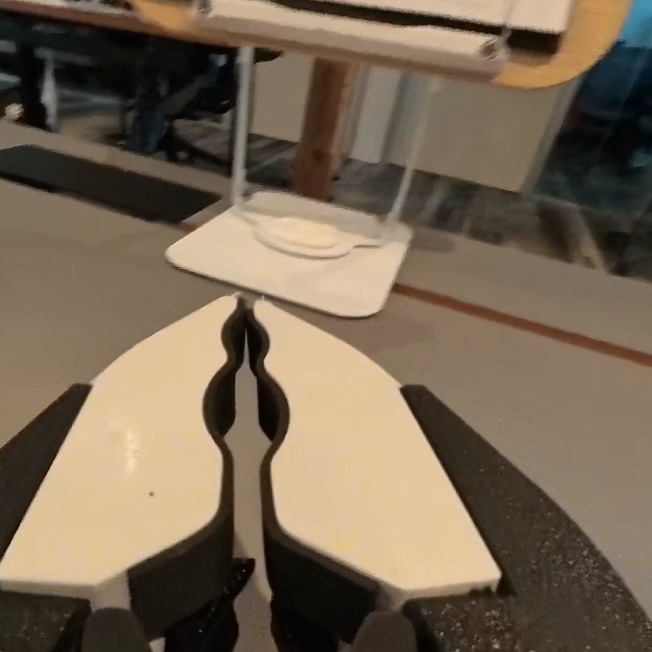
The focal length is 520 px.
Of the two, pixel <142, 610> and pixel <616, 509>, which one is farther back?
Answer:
pixel <616, 509>
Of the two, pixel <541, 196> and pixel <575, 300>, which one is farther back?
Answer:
pixel <541, 196>
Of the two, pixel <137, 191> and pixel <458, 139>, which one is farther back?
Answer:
pixel <458, 139>
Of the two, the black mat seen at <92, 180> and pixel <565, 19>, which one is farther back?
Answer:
black mat seen at <92, 180>
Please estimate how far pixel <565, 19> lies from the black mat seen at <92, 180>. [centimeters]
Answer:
41.5
